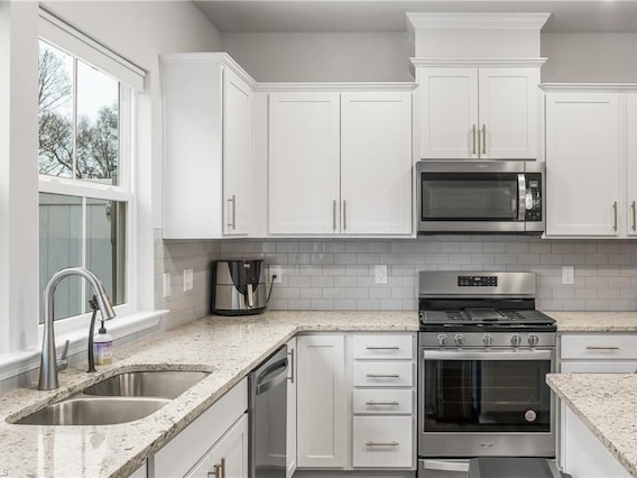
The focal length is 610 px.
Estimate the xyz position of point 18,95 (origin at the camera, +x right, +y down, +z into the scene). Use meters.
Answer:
(-0.94, -0.45, 1.93)

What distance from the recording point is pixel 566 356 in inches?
131

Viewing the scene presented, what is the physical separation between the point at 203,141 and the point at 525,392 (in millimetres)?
2156

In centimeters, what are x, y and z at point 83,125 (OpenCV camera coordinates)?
(-97, -47, 253)

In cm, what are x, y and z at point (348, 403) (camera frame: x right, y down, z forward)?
(16, 90, 336)

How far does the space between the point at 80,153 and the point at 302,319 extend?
62.4 inches

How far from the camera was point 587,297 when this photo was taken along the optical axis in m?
3.93

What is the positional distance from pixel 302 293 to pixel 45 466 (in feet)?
9.03

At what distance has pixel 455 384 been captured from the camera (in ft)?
10.9

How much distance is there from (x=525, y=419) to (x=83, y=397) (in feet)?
7.71

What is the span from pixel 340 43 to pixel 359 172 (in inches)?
37.4

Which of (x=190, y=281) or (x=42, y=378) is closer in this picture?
(x=42, y=378)

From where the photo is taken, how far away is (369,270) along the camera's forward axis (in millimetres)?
3951

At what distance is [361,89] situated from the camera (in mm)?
3631

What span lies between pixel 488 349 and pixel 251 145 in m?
1.77

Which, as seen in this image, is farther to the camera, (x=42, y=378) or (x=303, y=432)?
(x=303, y=432)

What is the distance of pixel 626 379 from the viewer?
2.00 metres

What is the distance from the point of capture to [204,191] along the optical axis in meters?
3.13

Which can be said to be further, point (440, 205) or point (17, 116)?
point (440, 205)

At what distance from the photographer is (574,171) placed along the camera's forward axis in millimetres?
3607

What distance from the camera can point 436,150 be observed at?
11.8 feet

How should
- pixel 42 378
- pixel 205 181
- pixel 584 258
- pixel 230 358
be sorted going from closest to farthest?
1. pixel 42 378
2. pixel 230 358
3. pixel 205 181
4. pixel 584 258

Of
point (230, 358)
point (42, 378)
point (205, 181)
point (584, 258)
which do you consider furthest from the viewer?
point (584, 258)
